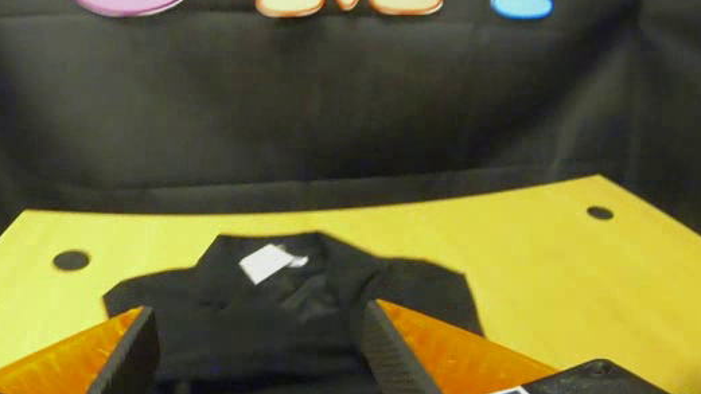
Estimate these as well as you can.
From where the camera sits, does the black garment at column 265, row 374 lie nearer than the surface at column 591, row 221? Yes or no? yes
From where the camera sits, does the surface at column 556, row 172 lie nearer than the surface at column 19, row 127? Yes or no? no
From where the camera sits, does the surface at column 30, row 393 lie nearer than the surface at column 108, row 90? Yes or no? yes
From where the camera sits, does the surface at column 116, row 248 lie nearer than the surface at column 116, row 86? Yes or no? yes
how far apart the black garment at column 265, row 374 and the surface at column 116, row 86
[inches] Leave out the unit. 23.6
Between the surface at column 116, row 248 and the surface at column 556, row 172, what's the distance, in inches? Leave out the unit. 32.2
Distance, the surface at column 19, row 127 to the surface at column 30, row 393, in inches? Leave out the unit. 31.7
